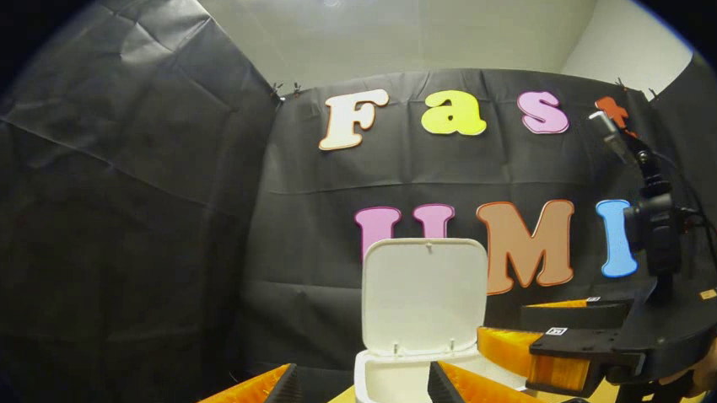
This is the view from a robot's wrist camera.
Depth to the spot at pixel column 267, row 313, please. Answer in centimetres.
I'd estimate 83.5 centimetres.
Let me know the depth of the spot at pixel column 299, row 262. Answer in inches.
Approximately 35.4 inches.
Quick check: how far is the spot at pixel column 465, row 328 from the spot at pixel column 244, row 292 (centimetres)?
About 78.2 centimetres apart.
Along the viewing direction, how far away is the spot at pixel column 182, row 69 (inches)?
Maybe 20.2 inches.
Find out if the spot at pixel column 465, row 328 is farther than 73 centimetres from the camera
No
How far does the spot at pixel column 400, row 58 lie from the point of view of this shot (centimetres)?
194.8 centimetres from the camera.
